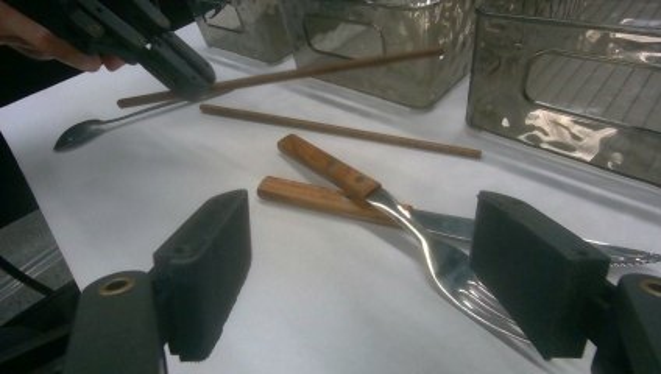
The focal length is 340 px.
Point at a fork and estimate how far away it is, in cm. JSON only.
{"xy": [466, 293], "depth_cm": 15.4}
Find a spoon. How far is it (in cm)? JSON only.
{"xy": [88, 128], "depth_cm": 33.5}
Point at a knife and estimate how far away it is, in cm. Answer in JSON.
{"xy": [278, 190], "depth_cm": 21.1}
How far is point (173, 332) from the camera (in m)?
0.067
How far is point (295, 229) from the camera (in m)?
0.199
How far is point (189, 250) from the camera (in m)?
0.067
